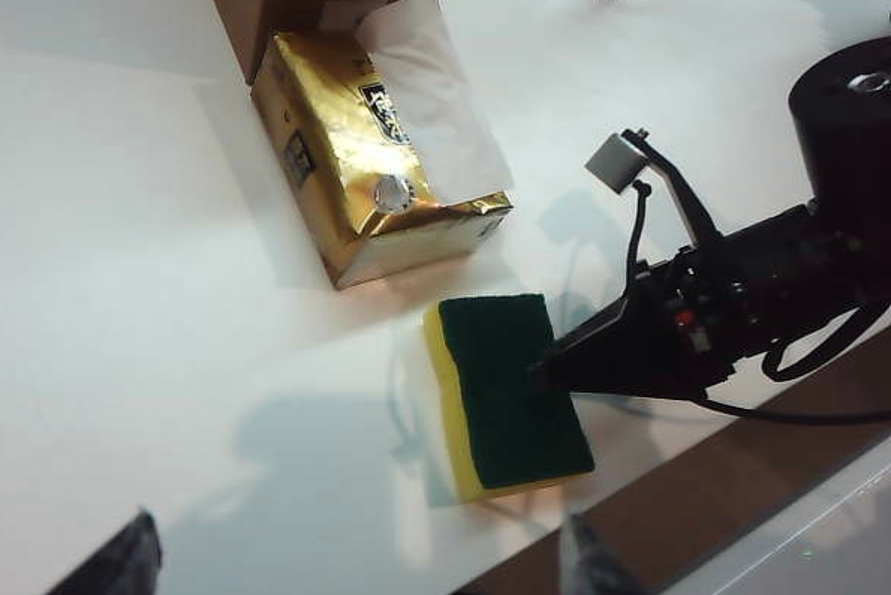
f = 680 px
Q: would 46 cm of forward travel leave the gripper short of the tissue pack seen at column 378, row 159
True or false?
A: false
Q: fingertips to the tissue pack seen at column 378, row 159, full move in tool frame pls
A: 1.8 cm to the left, 4.3 cm down and 27.2 cm forward
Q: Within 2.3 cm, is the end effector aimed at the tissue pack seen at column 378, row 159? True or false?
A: false
